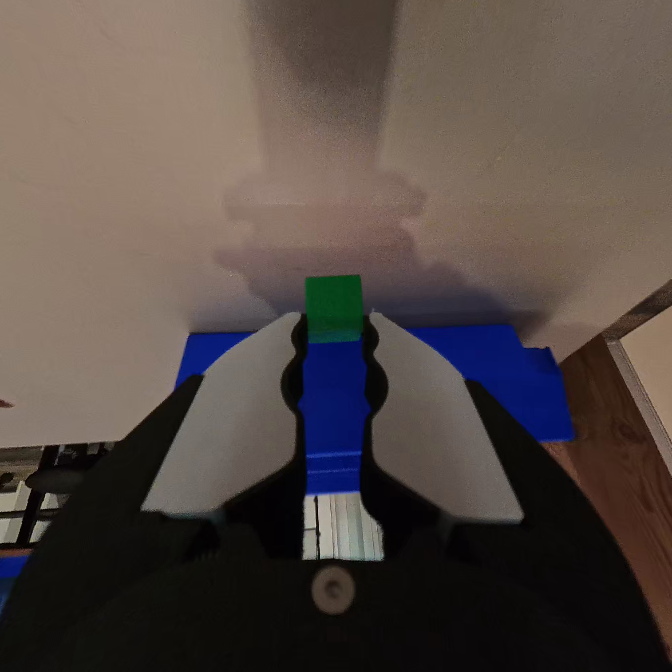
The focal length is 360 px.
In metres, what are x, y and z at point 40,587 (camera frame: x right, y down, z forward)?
(-0.043, 0.037, 0.051)

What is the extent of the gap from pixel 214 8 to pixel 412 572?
160 mm

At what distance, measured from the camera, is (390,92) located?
141 mm

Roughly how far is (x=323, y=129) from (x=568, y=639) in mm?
167

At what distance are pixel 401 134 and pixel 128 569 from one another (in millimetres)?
169

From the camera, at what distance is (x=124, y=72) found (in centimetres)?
12.9

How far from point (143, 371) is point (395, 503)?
0.323 metres

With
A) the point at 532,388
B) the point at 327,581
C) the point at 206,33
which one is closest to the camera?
the point at 327,581

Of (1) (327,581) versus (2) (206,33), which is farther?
(2) (206,33)

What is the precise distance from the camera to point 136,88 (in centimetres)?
13.4

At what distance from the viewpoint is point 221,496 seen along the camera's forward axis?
2.51 inches

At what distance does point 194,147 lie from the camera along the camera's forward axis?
15.4 cm

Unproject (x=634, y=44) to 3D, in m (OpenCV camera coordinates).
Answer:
(0.109, -0.105, 0.132)

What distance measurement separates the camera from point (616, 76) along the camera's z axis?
14.1 centimetres

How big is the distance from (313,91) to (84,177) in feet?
0.356

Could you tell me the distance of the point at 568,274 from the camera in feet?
0.819

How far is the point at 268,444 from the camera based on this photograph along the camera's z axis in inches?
2.94

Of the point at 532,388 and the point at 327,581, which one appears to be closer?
the point at 327,581

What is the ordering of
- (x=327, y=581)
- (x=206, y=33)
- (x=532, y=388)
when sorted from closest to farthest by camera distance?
(x=327, y=581) < (x=206, y=33) < (x=532, y=388)

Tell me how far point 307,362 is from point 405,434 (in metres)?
0.192

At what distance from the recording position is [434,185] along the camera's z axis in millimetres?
179

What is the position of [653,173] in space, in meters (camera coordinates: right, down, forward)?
(0.160, -0.081, 0.181)
